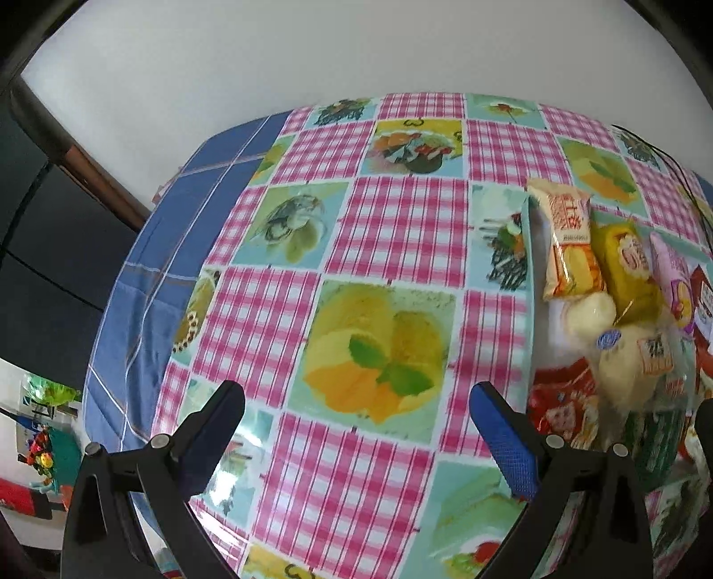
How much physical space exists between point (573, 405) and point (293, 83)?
58.2 centimetres

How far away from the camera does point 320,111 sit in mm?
367

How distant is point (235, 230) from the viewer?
0.31 m

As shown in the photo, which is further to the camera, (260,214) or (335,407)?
(260,214)

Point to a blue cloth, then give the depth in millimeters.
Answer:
(147, 267), 349 millimeters

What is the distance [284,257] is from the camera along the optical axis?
26.5 cm

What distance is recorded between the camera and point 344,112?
34.6cm

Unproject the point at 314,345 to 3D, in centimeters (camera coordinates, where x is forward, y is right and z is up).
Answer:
(22.0, -3.3, -3.2)

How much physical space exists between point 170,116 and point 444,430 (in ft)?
2.90

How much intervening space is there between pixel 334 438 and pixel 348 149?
319 mm

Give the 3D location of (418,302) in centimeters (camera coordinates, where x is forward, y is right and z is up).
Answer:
(21.0, 4.9, 0.3)

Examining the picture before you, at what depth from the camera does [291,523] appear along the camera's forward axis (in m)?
0.16

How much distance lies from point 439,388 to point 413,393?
0.02 meters

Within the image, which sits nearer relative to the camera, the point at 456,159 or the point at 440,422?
the point at 440,422

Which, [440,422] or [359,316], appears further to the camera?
[359,316]

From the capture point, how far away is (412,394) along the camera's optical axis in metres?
0.18

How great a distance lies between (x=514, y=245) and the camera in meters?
0.20

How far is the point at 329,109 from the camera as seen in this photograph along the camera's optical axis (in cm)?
36.0
